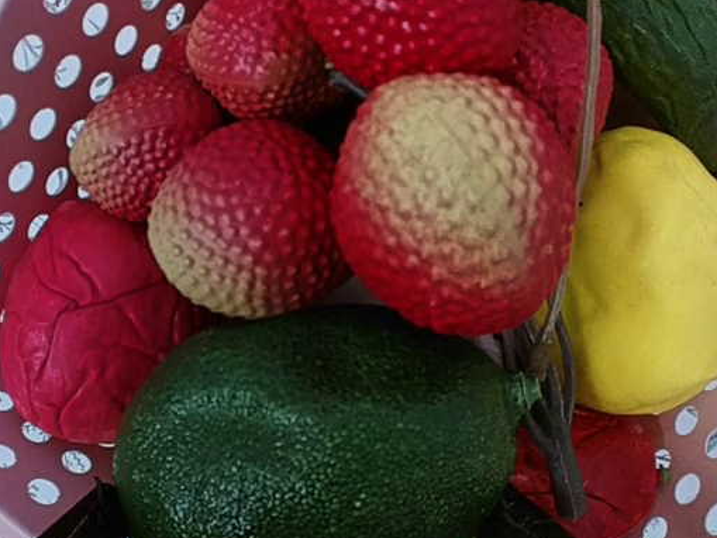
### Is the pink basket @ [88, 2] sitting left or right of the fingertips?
left

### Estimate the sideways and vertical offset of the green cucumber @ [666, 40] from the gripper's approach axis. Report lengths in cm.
8.2 cm right, 10.0 cm up

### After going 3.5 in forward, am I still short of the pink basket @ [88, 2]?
no

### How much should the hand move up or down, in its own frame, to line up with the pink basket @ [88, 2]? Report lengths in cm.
10.2 cm up

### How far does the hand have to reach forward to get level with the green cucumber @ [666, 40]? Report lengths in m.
0.027 m

